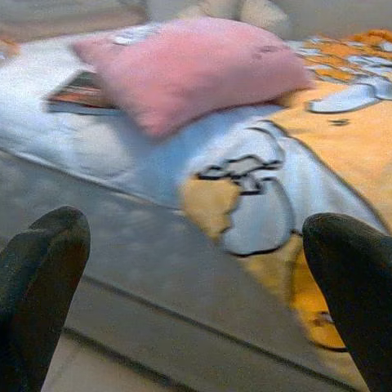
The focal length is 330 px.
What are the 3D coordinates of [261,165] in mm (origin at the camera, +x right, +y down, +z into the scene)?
(89, -42, 457)

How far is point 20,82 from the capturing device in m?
0.69

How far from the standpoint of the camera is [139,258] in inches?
22.44

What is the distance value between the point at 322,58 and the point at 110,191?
2.815 feet

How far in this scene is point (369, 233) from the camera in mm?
83

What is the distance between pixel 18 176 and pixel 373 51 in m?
1.22

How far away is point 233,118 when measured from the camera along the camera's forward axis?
565 mm

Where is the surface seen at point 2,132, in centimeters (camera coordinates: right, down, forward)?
(-37.3, -12.3, 60.3)

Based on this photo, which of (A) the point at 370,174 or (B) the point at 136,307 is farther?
(B) the point at 136,307

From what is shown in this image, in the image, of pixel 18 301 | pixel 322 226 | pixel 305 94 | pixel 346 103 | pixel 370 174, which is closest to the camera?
pixel 18 301

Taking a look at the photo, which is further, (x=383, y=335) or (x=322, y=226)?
(x=322, y=226)

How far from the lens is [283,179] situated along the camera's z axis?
441 mm

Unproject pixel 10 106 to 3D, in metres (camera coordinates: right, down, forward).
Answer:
(-0.363, -0.176, 0.616)

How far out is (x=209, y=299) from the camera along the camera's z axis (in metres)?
0.54

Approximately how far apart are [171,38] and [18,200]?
1.419 ft

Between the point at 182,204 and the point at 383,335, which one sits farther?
the point at 182,204

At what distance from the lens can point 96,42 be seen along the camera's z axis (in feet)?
1.76

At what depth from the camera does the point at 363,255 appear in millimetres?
78

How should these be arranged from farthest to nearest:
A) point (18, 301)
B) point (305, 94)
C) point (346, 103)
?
point (305, 94), point (346, 103), point (18, 301)

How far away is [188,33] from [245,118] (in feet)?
0.54

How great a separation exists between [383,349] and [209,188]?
392mm

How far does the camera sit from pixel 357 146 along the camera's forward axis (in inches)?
17.66

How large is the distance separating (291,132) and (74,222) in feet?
1.47
